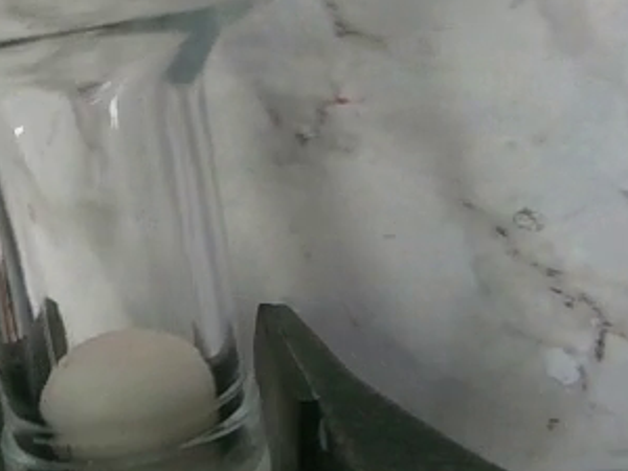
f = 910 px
Question: camera to the spot at (237, 103) distance pls
[a] 15 centimetres [b] 30 centimetres
Answer: [a] 15 centimetres

Question: How far is the spot at (388, 273) from me, looking through this camera?
[a] 32 centimetres [b] 15 centimetres
Answer: [b] 15 centimetres

Question: What's the spatial distance between the spot at (492, 164) and the spot at (369, 298)?
[a] 3 centimetres [b] 5 centimetres [c] 13 centimetres [d] 8 centimetres
Answer: [a] 3 centimetres

Question: Is the spot at (417, 243) out past 11 centimetres from the camera?
[a] Yes [b] No
Answer: [a] Yes

Question: How much distance separates the camera from the spot at (492, 164)?
[a] 14 centimetres [b] 6 centimetres [c] 30 centimetres
Answer: [a] 14 centimetres

Question: What's the distance from my viewpoint to the spot at (42, 191)?
[a] 6 centimetres [b] 20 centimetres [c] 11 centimetres
Answer: [c] 11 centimetres

